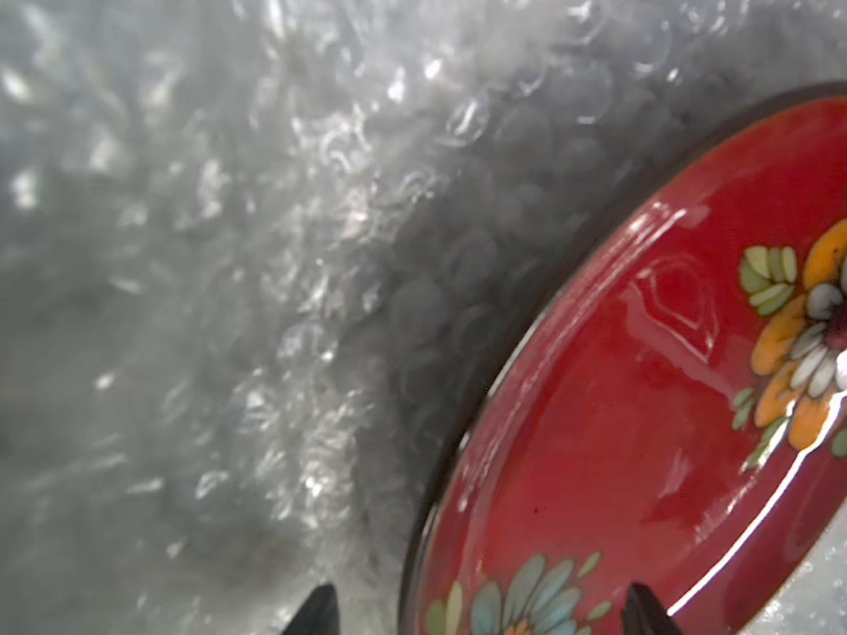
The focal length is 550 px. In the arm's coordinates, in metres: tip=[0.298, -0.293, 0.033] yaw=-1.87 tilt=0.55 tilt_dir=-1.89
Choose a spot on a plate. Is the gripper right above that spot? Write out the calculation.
Plate: pixel (475, 591)
Where the gripper would land: (449, 575)
Gap right in the image ≈ 0.008 m
Gap up in the image ≈ -0.011 m
Image right, in the arm's axes = (cos(yaw), sin(yaw)) = (cos(-1.87), sin(-1.87)) = (-0.295, -0.956)
Image up, in the arm's axes = (-sin(yaw), cos(yaw)) = (0.956, -0.295)
Move = gap right × image right + gap up × image up = 0.008 × (-0.295, -0.956) + (-0.011) × (0.956, -0.295) = (-0.013, -0.004) m
Goal = tip + move = (0.298, -0.293) + (-0.013, -0.004) = (0.285, -0.297) m
Distance to move = √((-0.013)² + (-0.004)²) = 0.014 m
Lined up (within 0.02 m)? 0.014 < 0.02, so yes
